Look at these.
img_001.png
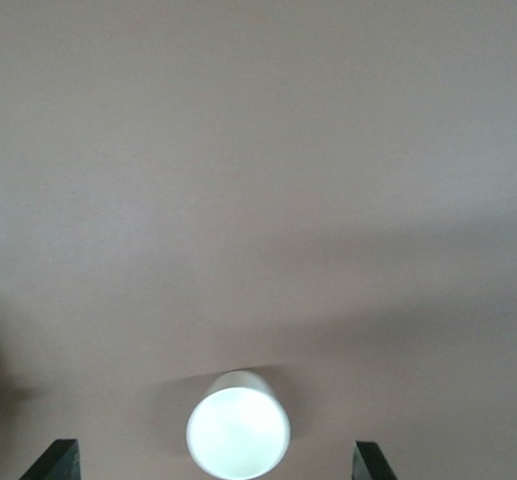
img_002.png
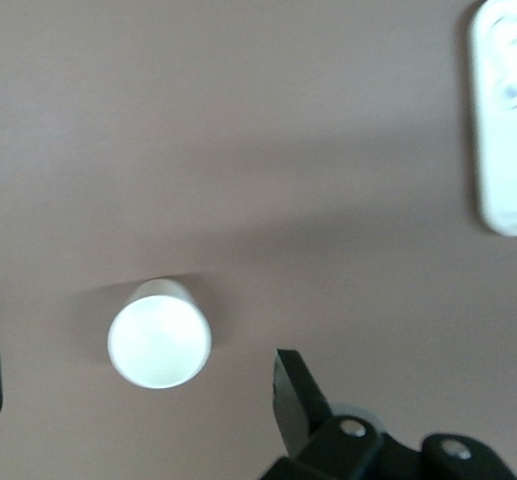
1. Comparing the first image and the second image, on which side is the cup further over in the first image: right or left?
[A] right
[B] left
[A] right
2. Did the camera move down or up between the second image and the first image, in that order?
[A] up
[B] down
[A] up
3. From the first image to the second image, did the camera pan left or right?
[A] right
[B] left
[A] right
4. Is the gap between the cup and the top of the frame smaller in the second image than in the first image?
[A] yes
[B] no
[A] yes
